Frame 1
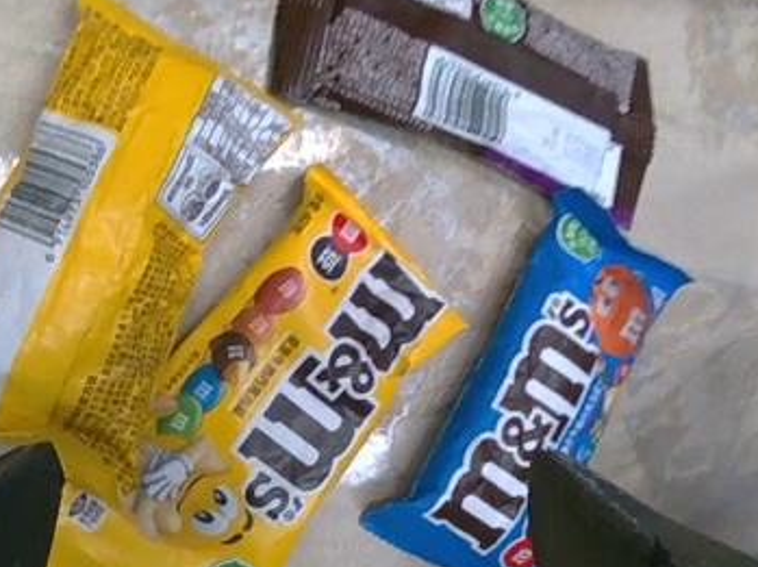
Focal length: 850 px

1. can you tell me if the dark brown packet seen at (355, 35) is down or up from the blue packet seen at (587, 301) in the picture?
up
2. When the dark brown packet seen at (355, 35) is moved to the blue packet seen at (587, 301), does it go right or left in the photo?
right
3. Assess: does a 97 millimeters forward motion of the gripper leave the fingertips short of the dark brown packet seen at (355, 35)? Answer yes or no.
Yes.
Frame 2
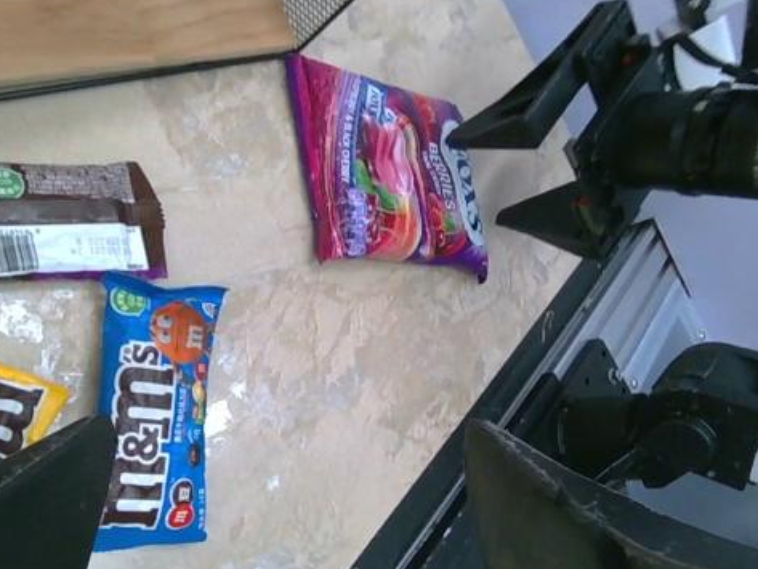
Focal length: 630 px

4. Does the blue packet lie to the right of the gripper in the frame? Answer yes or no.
No.
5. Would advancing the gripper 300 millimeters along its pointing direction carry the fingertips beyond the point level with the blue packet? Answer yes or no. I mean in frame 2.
Yes.
